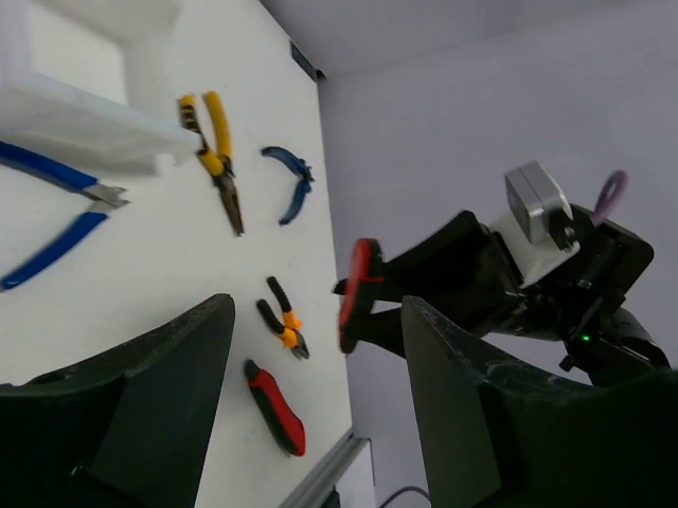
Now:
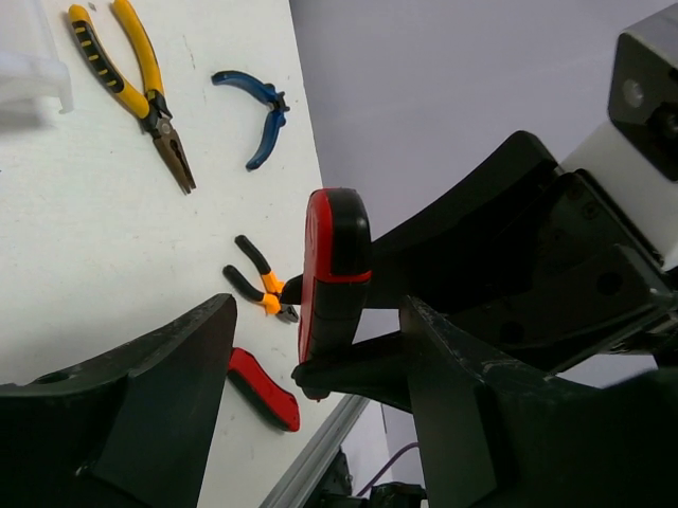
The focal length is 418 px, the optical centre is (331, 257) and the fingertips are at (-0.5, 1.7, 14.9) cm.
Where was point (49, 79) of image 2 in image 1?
[175, 141]
